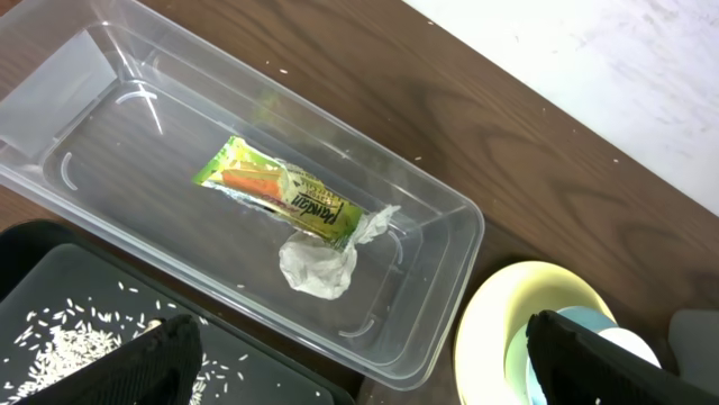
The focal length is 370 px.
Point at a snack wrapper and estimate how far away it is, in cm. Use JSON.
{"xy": [281, 194], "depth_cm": 29.7}
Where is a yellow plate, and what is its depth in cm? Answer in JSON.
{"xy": [493, 326], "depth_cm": 33.5}
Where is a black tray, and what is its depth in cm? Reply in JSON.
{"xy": [67, 294], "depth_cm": 26.5}
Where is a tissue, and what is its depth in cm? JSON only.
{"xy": [318, 264], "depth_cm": 28.8}
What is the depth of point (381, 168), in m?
0.272
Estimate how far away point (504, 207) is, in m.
0.388
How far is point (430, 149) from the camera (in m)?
0.385
